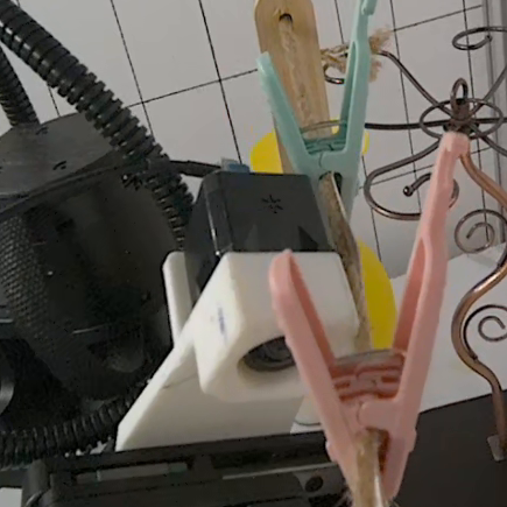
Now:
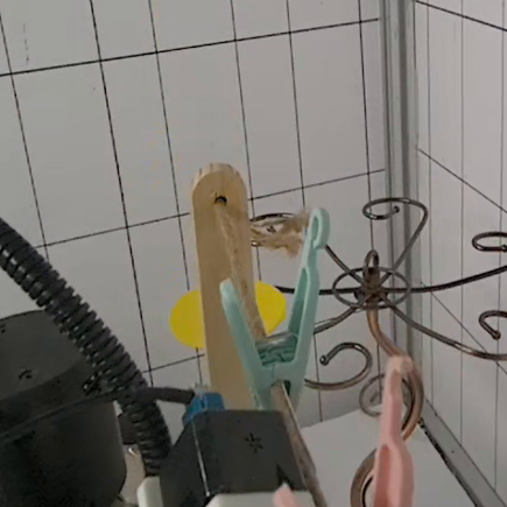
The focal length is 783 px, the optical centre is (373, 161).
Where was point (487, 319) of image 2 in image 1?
out of view
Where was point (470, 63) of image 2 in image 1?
out of view
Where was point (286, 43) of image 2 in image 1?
out of view
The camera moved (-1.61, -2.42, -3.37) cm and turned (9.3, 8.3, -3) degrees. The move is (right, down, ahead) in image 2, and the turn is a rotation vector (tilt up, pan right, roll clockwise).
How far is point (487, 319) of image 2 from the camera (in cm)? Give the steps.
Same point in image 1: out of view, so can't triangulate
Depth by eye ≈ 79.7 cm
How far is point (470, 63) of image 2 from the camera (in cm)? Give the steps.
Same point in image 1: out of view, so can't triangulate
Depth by eye ≈ 75.6 cm
